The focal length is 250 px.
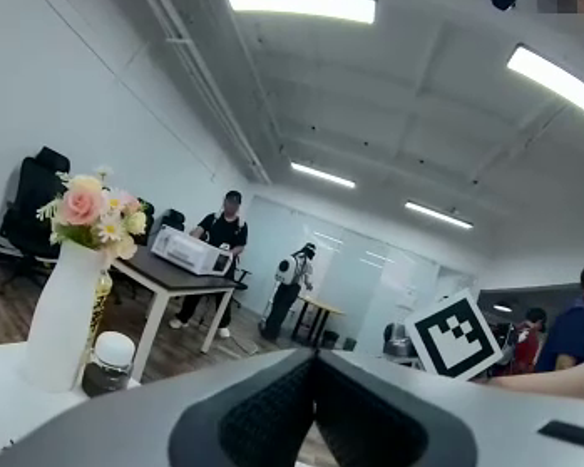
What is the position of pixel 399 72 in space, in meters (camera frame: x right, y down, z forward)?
(1.220, -1.884, 2.492)

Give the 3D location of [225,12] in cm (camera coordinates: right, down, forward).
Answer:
(-78.5, -243.4, 223.9)

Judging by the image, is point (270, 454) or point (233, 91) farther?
point (233, 91)

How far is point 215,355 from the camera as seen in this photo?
2238 millimetres

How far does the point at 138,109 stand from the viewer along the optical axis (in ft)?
8.085

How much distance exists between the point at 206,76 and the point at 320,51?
4.557ft

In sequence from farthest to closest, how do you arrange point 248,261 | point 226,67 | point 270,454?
1. point 248,261
2. point 226,67
3. point 270,454

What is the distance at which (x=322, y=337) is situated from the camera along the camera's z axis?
4314 mm

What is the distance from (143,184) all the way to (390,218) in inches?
171.38

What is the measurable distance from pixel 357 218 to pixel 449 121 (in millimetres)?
2580

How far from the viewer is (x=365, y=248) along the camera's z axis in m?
4.804

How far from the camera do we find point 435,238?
468.1 centimetres

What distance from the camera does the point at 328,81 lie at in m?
3.127

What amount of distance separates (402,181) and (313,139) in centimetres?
191.2

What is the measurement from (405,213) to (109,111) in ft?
16.685

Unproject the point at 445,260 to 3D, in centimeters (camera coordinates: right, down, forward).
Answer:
(308.7, 55.1, 454.6)

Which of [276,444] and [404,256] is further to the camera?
[404,256]

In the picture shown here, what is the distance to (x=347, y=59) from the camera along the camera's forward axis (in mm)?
2640

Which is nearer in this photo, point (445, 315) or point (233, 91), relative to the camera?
point (445, 315)

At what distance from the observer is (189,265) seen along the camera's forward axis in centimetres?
178.3

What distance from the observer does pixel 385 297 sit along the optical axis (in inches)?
178.20

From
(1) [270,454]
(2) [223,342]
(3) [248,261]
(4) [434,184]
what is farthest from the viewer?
(3) [248,261]

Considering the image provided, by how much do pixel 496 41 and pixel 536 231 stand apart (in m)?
3.393
